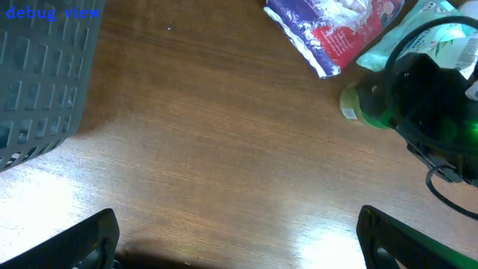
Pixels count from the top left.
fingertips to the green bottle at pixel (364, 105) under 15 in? Yes.
